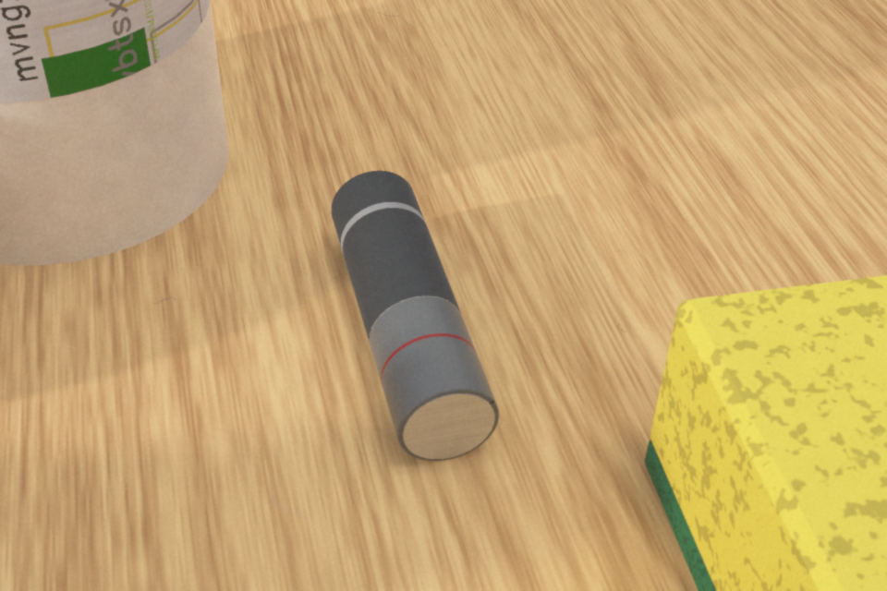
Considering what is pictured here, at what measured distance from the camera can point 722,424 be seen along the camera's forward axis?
0.167 meters

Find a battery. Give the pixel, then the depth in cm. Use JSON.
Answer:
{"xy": [412, 320], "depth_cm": 20.6}

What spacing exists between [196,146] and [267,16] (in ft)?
0.289

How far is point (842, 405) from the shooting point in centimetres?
16.3

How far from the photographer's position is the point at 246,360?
0.730ft

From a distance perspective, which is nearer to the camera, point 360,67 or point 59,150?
point 59,150

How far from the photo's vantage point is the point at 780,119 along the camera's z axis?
0.290 metres

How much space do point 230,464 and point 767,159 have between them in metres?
0.151

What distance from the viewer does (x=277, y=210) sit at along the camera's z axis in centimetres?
25.8

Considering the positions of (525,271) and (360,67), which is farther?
(360,67)

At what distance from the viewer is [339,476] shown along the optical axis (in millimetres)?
202

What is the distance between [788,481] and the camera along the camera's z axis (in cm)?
15.3

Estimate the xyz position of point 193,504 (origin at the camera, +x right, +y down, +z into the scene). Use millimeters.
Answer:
(-43, 36, 197)

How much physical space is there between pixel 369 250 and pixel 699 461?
0.257 ft

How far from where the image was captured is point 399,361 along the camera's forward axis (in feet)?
0.660

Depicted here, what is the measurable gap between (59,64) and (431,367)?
91 mm

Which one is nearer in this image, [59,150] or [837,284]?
[837,284]

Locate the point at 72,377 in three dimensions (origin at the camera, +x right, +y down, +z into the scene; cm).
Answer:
(-7.1, 1.6, 21.8)
